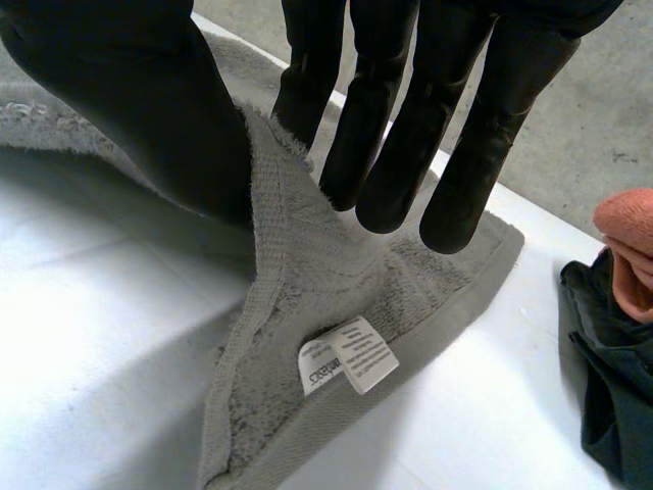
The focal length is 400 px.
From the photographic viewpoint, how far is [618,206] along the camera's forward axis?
27.4cm

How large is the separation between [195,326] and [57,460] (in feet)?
0.207

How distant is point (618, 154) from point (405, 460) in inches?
21.97

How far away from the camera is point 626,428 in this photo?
6.97 inches

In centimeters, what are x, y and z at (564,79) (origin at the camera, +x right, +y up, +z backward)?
(32.3, 21.7, -53.1)

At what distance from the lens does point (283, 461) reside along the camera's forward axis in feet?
0.422

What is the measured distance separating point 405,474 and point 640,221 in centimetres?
20.7

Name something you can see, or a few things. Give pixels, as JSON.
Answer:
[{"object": "white label", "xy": [347, 369]}, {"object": "towel", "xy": [307, 296]}]

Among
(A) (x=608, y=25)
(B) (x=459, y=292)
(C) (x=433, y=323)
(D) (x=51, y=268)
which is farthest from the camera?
(A) (x=608, y=25)

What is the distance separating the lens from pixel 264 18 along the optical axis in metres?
0.727

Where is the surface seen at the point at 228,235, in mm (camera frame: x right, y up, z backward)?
(-52, 3, -219)

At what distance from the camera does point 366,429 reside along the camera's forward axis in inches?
6.03

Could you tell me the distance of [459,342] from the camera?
223mm

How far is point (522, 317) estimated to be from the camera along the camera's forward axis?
0.275 metres

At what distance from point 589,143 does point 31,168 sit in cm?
61.7

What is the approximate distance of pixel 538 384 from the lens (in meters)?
0.220

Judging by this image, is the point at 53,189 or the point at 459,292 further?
the point at 459,292

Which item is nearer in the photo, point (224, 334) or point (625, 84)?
point (224, 334)
